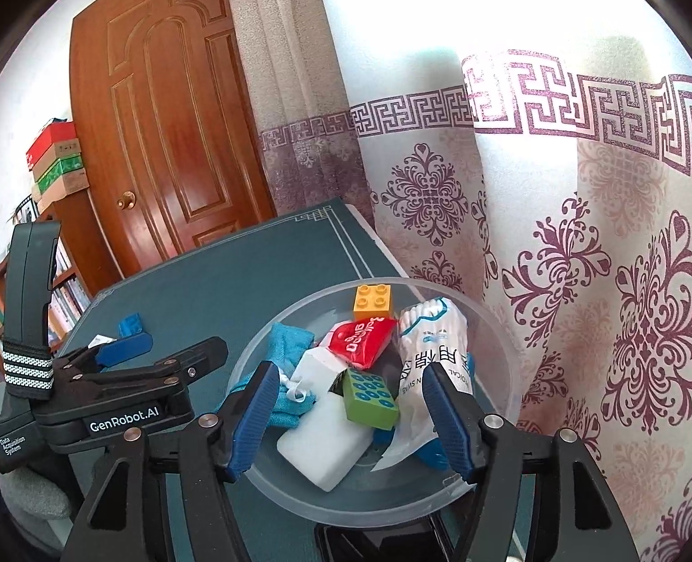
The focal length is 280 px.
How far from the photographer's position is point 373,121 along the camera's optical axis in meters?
0.325

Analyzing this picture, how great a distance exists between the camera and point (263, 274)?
16.51 inches

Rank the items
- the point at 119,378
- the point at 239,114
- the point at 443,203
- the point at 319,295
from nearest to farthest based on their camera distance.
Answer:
the point at 119,378
the point at 319,295
the point at 443,203
the point at 239,114

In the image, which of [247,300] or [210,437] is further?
[247,300]

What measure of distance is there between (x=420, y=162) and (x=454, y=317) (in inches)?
9.55

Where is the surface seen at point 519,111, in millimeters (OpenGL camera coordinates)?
(88, 88, -101)

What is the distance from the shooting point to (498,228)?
0.153 metres

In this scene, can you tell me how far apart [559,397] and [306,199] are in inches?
24.65

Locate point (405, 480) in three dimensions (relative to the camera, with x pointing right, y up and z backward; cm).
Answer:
(3.8, -12.8, -14.1)

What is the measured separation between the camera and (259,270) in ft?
1.427

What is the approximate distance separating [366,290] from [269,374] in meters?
0.158

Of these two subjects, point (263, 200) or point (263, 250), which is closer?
point (263, 250)

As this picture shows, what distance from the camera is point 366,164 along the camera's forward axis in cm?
38.6

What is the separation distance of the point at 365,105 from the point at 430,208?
17.1 cm

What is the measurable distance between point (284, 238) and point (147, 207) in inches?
29.35

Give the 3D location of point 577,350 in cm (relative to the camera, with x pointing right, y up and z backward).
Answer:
(22.8, -6.6, -19.4)

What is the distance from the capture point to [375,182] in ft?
1.274

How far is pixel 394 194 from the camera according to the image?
14.72 inches

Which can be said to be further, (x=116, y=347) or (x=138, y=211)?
(x=138, y=211)

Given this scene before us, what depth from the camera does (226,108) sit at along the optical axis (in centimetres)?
76.4

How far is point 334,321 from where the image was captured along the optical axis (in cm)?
28.2

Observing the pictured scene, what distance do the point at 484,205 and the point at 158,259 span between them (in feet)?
3.714

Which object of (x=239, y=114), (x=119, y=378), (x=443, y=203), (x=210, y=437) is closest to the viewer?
(x=210, y=437)
